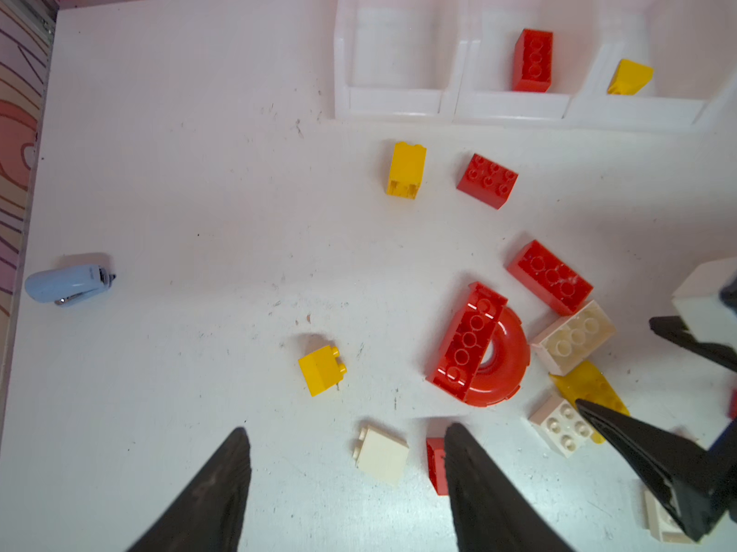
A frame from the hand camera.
<question>Which side of the red cube at (533,54) would you tap to send it away from the middle of the picture, left or right?</question>
<answer>Left</answer>
<question>Gripper shoves the red studded plastic brick at (487,181) sideways, camera view: which way does it go, left or right?</question>
<answer>Right</answer>
<question>Suppose the red studded plastic brick at (487,181) were carried across to the other side of the gripper. Would the gripper then be to the right of it, as the camera sees it?</question>
<answer>Yes</answer>
